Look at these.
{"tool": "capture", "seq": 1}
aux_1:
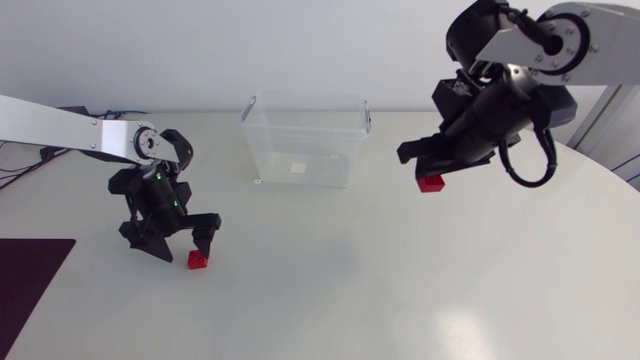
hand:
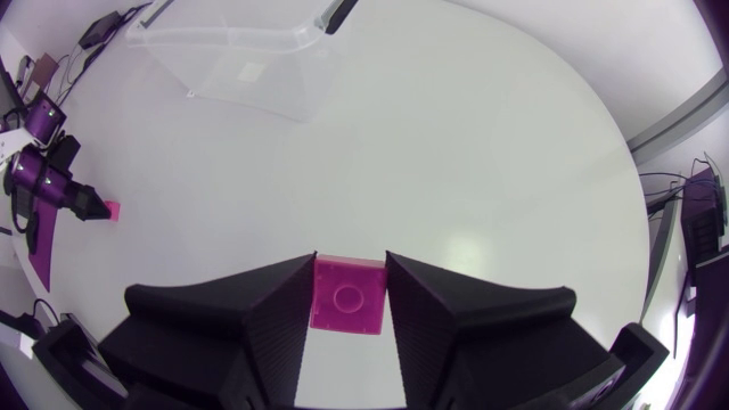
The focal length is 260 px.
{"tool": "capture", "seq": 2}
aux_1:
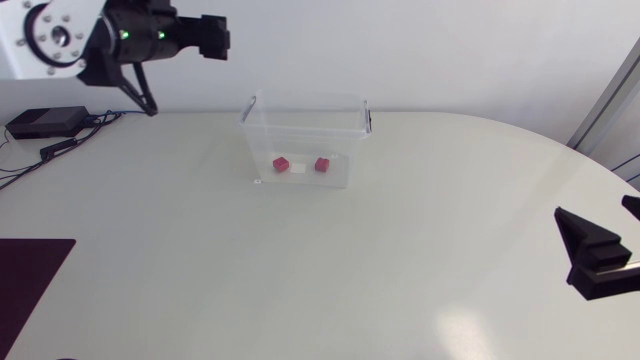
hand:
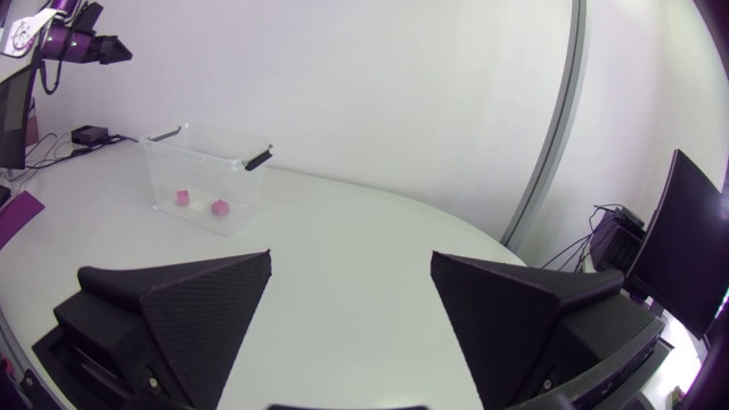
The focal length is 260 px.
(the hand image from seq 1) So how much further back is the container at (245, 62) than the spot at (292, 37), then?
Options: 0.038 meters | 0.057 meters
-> 0.057 meters
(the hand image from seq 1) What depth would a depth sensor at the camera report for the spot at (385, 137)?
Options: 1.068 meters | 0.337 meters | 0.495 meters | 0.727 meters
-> 0.337 meters
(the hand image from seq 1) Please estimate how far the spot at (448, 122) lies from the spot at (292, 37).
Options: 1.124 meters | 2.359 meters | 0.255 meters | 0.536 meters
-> 0.255 meters
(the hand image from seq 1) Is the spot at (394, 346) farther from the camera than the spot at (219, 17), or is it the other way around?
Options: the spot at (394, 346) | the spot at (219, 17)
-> the spot at (219, 17)
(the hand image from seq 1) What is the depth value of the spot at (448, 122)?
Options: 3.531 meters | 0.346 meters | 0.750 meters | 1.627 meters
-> 0.346 meters
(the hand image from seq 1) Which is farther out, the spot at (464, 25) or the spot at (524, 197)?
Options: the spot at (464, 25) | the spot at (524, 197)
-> the spot at (464, 25)
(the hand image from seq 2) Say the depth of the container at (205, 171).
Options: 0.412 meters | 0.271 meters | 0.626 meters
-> 0.412 meters
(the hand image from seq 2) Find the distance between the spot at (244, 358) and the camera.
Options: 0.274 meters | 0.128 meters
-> 0.274 meters
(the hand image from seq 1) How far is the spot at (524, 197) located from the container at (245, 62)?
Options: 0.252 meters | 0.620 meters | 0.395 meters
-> 0.395 meters
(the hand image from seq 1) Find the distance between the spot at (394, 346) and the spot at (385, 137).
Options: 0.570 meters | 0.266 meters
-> 0.266 meters
